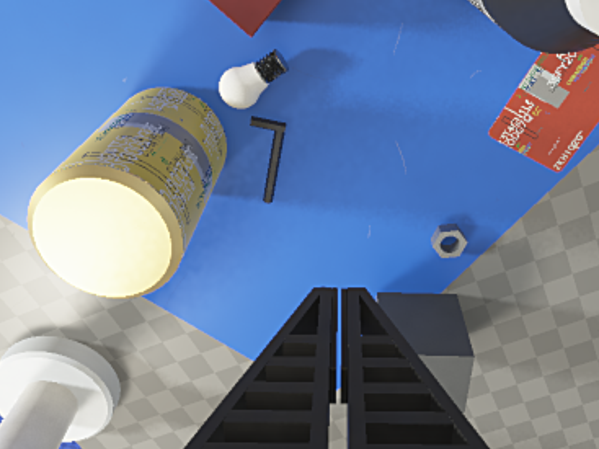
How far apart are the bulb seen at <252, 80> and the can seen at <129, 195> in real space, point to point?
11.1cm.
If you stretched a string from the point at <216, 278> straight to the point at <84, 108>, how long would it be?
13.5cm.
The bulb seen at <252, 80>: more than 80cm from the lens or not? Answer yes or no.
No.
